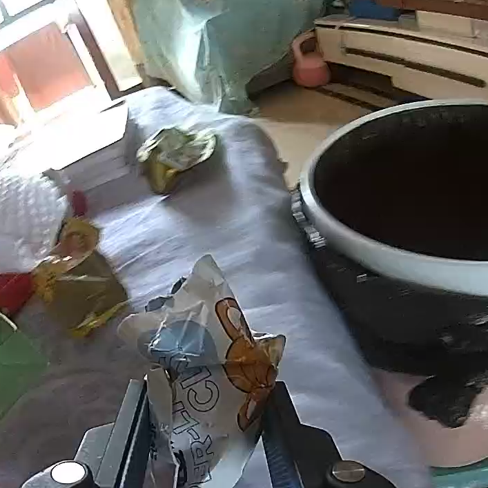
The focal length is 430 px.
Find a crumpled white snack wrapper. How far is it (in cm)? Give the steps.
Pixel: (208, 382)
Edge pixels: (150, 408), (276, 374)
Span in pixels = sqrt((276 - 150)^2 + (408 - 374)^2) = 131 px
Real span: about 3.4 cm
Depth = focal length * real span / span in pixels = 430 * 3.4 / 131 = 11.2 cm
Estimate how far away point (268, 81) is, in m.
1.660
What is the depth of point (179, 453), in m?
0.106
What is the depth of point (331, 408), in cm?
15.6
